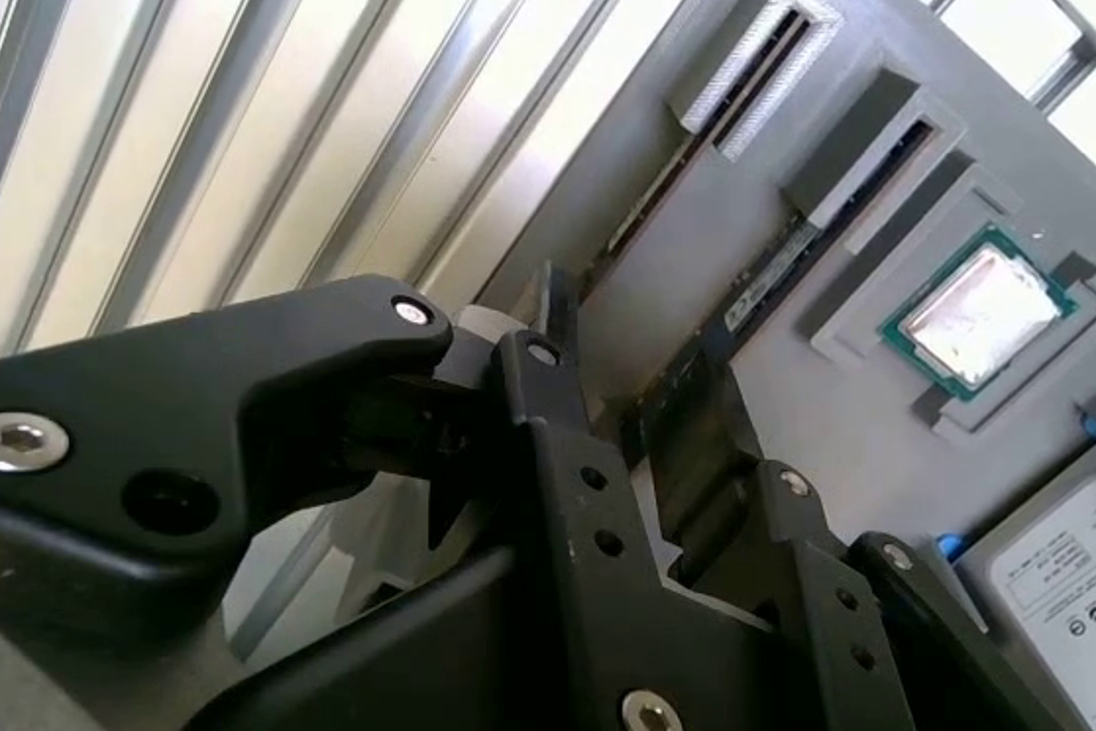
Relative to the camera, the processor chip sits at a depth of 19 cm.
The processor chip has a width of 4 cm.
